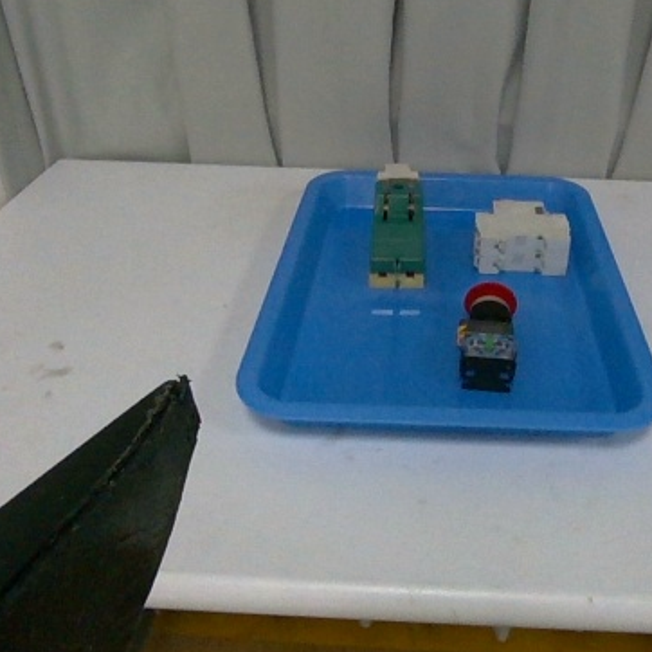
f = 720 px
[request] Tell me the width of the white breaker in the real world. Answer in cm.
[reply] 7.5 cm.
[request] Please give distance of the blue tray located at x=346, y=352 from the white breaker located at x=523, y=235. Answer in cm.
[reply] 17.4 cm.
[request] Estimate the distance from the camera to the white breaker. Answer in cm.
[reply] 57.8 cm.
